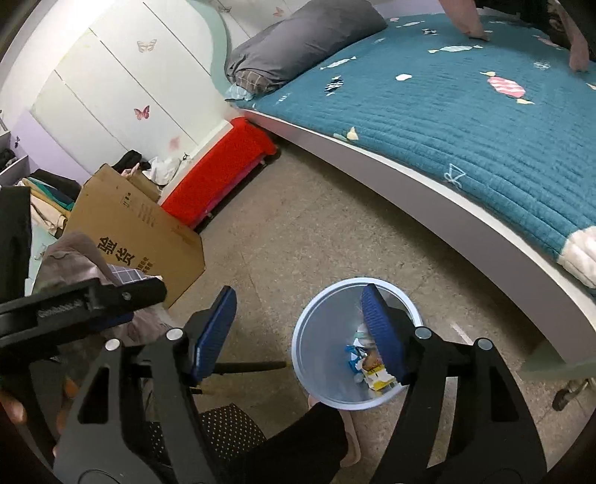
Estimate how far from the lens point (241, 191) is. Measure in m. Point (241, 191) sits about 1.489 meters away.
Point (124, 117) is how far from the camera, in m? Point (124, 117) sits about 1.109 meters away.
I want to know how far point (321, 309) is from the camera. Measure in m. Close to 0.457 meters.
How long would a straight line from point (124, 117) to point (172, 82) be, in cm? Around 42.4 centimeters, point to point.
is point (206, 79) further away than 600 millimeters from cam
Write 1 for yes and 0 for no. 1
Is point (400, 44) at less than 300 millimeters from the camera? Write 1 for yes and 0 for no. 0
